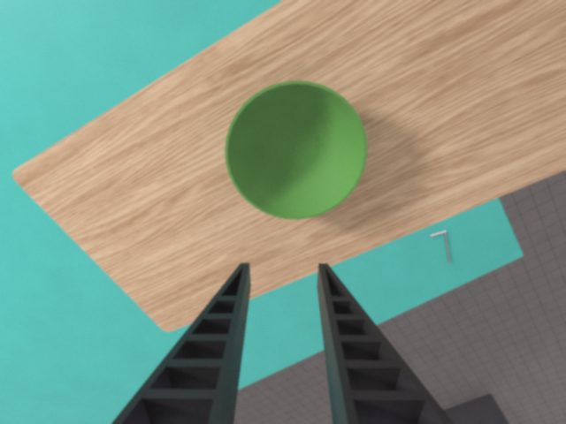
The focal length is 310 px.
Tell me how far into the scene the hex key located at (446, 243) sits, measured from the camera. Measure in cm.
Close to 44.6 centimeters.
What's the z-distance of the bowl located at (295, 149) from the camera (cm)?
Close to 38.1 centimeters.
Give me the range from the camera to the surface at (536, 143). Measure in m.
Around 0.382 meters.
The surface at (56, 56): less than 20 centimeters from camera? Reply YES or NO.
NO
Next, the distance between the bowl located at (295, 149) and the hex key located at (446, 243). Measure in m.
Just about 0.259 meters.
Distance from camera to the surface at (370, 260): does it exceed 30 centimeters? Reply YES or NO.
YES
